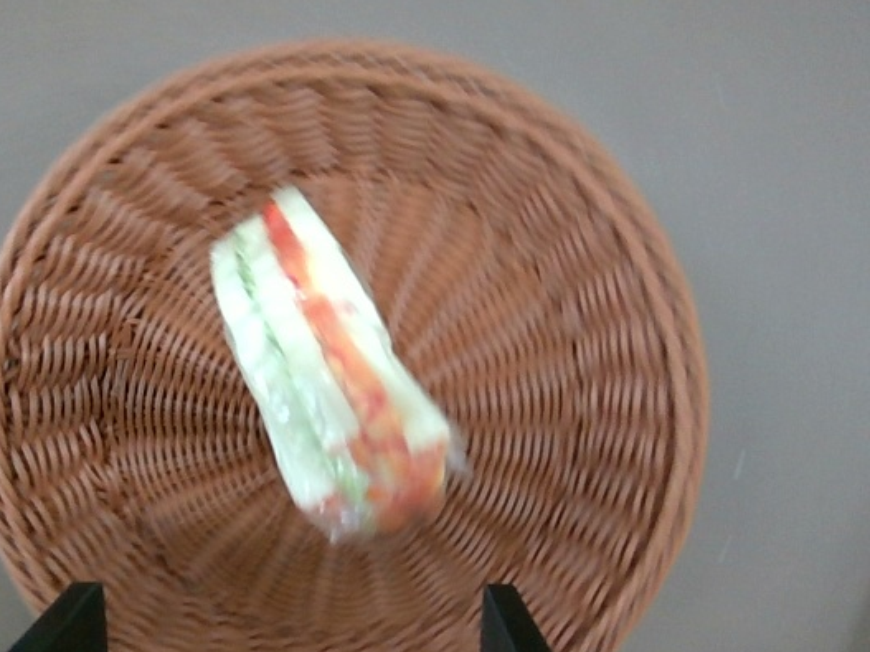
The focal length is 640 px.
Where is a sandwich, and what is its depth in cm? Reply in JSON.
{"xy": [327, 385], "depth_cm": 18.2}
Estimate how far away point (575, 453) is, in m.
0.29
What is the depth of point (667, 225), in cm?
29.3
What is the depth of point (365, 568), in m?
0.31
